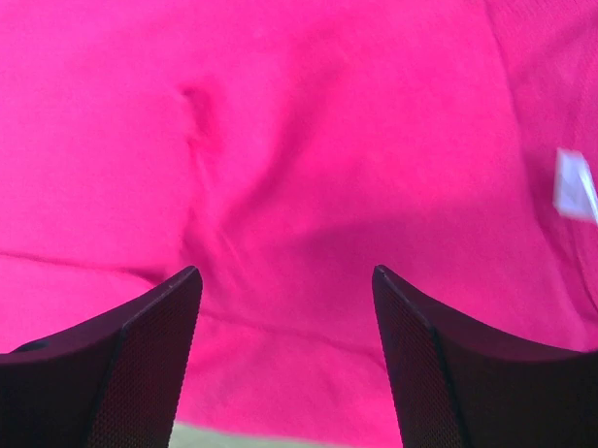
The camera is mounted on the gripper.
Which is further into the scene, pixel [313, 14] or pixel [2, 171]? Answer in a sentence. Comparing pixel [2, 171] and pixel [313, 14], the more distant object is pixel [2, 171].
Which is further into the scene, pixel [568, 171] or pixel [169, 344]? Answer in a sentence. Comparing pixel [169, 344] and pixel [568, 171], the more distant object is pixel [568, 171].
Where along the depth axis is pixel [373, 13], counting from the camera? Answer in a sentence. Pixel [373, 13] appears at a camera distance of 181 millimeters.
For the log: distance between pixel [169, 344] and pixel [373, 13]? Answer in a sentence. Pixel [169, 344] and pixel [373, 13] are 170 millimeters apart.
How far from the camera would you say pixel [528, 306] is? Answer in a sentence. The depth of pixel [528, 306] is 175 millimeters.
So is pixel [494, 40] further from the camera than 70 millimeters, would you say? Yes
